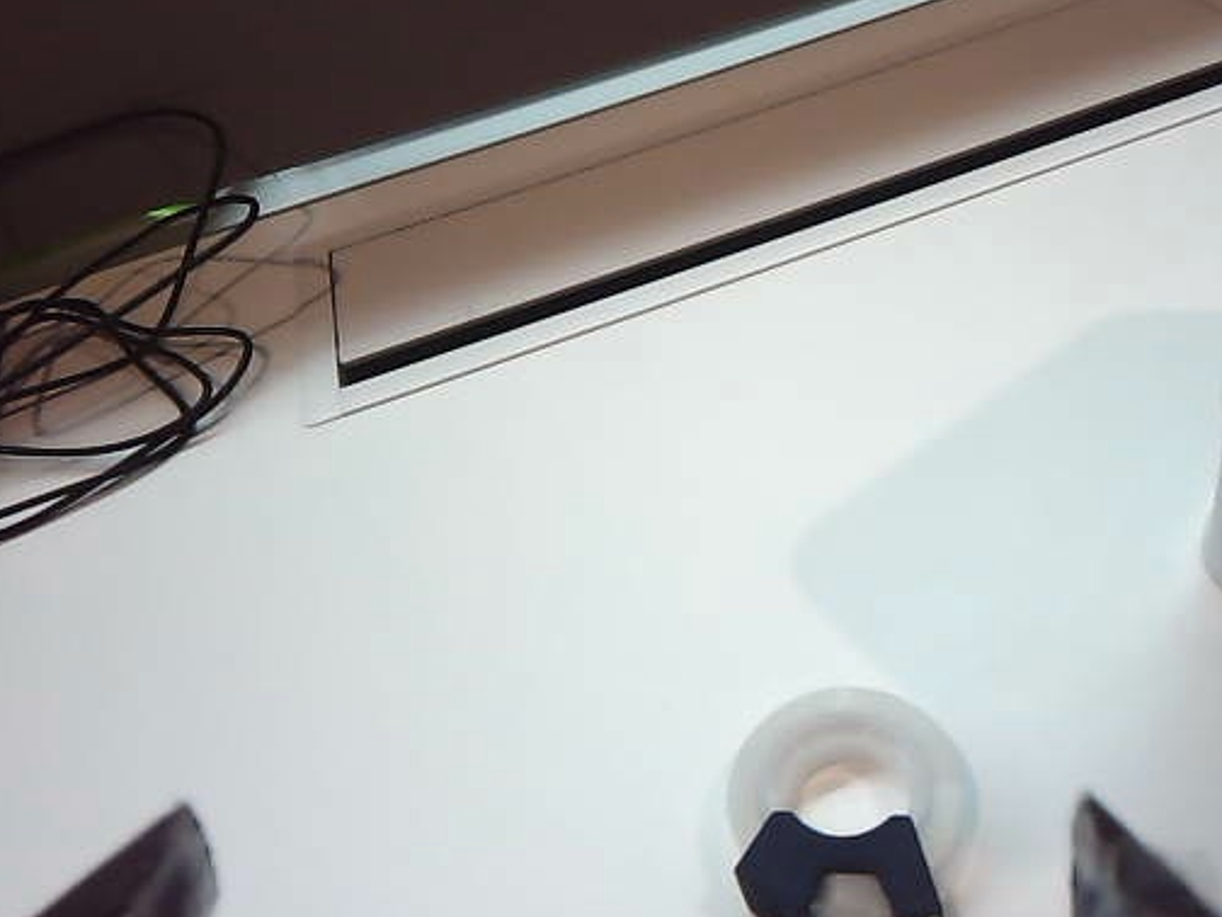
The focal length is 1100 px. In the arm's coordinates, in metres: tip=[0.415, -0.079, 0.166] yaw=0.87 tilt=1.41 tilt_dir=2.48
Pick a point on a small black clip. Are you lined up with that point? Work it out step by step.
Small black clip: at (781, 872)
Where the gripper would land if it went straight down: below the image
Gap right in the image ≈ -0.007 m
Gap up in the image ≈ 0.059 m
Image right, in the arm's axes = (cos(yaw), sin(yaw)) = (cos(0.87), sin(0.87)) = (0.645, 0.764)
Image up, in the arm's axes = (-sin(yaw), cos(yaw)) = (-0.764, 0.645)
Move = gap right × image right + gap up × image up = -0.007 × (0.645, 0.764) + 0.059 × (-0.764, 0.645) = (-0.050, 0.033) m
Goal = tip + move = (0.415, -0.079) + (-0.050, 0.033) = (0.365, -0.046) m
Distance to move = √((-0.050)² + 0.033²) = 0.060 m
Lined up (within 0.02 m)? 0.060 ≥ 0.02, so no
